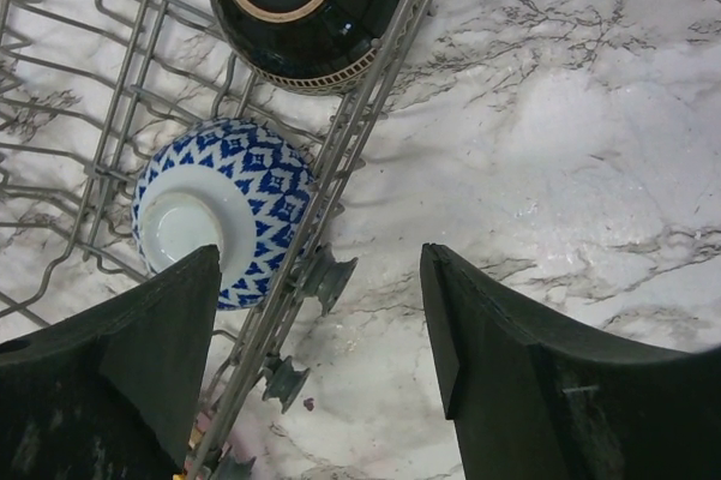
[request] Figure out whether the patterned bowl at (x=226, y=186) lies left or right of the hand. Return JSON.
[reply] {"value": "left"}
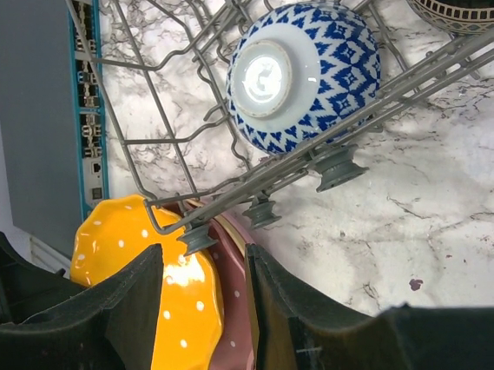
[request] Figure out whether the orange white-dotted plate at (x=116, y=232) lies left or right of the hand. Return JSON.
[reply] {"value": "left"}
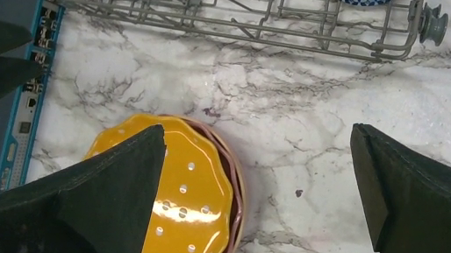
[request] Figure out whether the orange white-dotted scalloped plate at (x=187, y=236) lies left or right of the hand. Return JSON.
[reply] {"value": "left"}
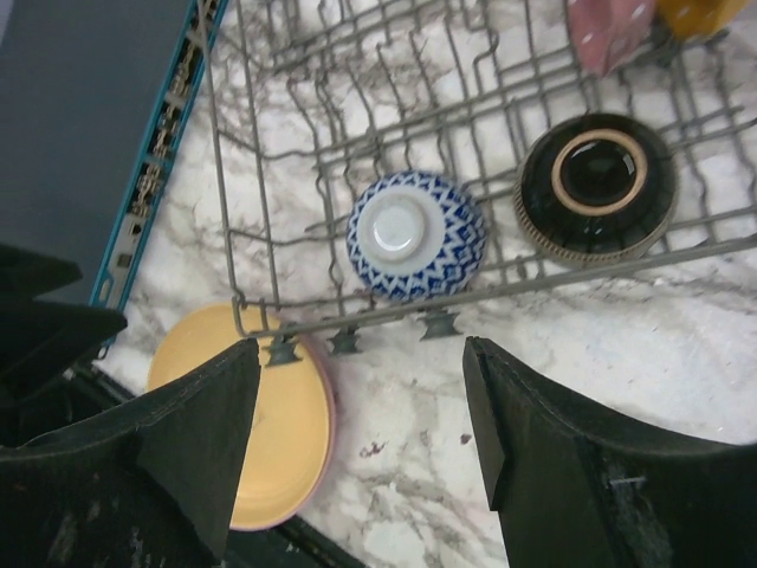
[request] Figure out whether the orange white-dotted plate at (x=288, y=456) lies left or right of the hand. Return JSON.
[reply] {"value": "left"}
